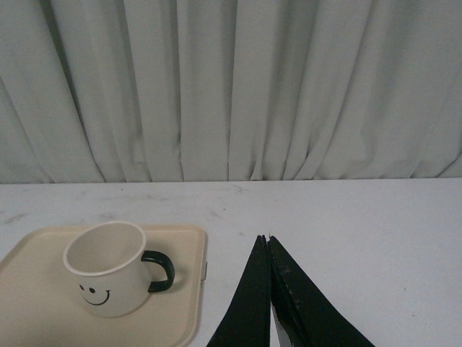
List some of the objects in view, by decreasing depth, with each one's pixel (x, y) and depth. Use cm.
1. white curtain: [91, 90], 52.2 cm
2. white smiley face mug: [106, 261], 40.8 cm
3. beige plastic tray: [40, 306], 37.6 cm

